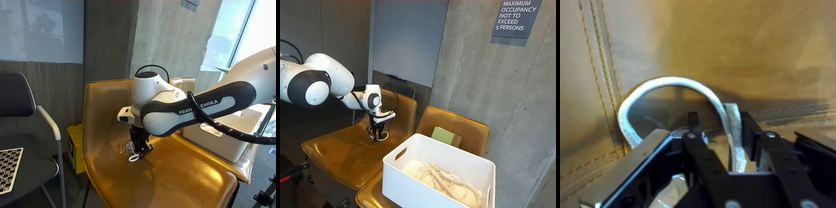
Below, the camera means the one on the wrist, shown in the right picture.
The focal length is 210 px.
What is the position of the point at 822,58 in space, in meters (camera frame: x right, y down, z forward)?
(0.091, -0.033, 0.162)

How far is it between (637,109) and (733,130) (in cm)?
7.8

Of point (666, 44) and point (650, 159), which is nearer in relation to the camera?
point (650, 159)

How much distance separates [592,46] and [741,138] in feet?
0.421

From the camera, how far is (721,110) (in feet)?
0.539

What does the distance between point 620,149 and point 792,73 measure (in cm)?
15.1

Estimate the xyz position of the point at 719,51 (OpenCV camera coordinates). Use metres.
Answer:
(0.016, -0.039, 0.160)

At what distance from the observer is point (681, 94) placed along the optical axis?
169 millimetres

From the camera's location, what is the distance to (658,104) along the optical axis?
170mm

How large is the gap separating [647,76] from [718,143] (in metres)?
0.080

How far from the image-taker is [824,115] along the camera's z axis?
172 millimetres

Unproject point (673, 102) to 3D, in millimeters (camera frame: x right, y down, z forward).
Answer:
(-20, -1, 170)

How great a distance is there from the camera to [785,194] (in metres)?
0.079

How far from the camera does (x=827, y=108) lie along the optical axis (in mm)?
170

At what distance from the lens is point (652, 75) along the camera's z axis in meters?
0.162

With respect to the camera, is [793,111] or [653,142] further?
[793,111]

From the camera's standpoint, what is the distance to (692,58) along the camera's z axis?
0.525 ft

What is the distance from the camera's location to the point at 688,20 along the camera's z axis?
15.3cm

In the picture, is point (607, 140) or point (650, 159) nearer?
point (650, 159)

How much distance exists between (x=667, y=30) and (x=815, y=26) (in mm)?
106

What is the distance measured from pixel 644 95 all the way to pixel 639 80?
13mm
